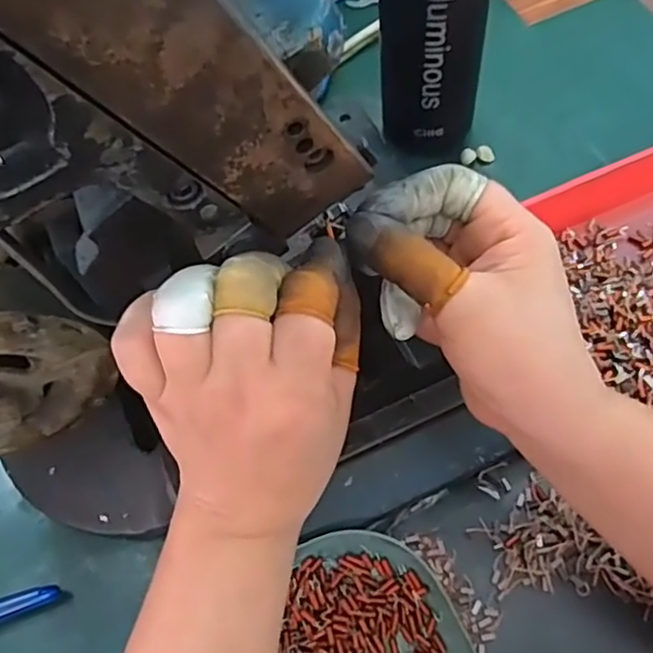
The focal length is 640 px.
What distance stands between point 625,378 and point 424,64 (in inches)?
9.44

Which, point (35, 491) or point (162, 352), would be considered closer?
point (162, 352)

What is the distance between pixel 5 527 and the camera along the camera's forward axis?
1.284ft

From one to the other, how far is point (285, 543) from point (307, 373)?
0.088 meters

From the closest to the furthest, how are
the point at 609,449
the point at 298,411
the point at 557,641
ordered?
the point at 298,411, the point at 609,449, the point at 557,641

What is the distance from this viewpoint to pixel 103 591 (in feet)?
1.212

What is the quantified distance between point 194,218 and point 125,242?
4.3 centimetres

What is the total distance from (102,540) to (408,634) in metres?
0.183

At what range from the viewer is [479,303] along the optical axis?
240 millimetres

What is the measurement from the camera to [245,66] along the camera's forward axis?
17.1cm

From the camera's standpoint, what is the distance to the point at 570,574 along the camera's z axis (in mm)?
349

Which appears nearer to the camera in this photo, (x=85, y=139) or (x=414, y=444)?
(x=85, y=139)

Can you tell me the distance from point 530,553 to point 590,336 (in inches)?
5.14

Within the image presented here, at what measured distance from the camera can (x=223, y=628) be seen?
0.821 ft

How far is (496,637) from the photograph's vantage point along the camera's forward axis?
337 millimetres

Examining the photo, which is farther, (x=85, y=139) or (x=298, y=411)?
(x=298, y=411)

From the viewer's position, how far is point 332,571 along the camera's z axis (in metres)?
0.351

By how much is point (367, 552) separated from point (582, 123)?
36.5 centimetres

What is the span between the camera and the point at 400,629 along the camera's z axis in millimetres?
338

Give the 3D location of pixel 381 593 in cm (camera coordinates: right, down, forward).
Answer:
(3.0, 14.4, 34.4)

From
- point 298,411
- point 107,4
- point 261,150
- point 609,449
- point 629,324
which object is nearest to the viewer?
point 107,4

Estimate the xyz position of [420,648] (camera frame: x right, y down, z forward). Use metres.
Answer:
(0.049, 0.169, 0.333)

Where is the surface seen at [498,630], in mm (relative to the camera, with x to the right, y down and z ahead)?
(92, 162, 338)
